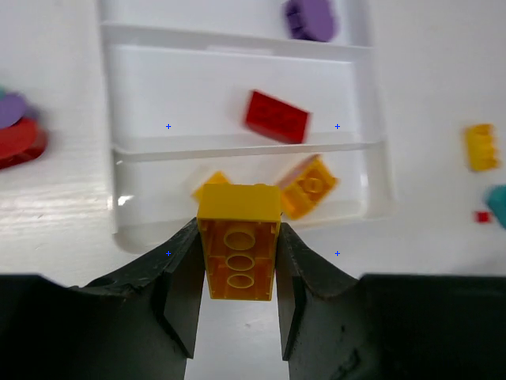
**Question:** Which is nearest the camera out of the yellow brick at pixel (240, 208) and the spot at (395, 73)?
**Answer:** The yellow brick at pixel (240, 208) is the nearer one.

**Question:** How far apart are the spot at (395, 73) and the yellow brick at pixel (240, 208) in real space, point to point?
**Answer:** I get 35.4 cm.

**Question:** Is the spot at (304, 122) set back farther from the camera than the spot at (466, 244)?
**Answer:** no

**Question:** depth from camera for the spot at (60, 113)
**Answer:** Roughly 24.9 cm from the viewpoint.

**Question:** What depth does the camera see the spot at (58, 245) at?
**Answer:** Somewhere near 24.3 cm.

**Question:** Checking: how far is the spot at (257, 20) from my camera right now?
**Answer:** Depth: 31.7 cm.

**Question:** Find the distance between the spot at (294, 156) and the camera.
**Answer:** Around 32.2 cm.

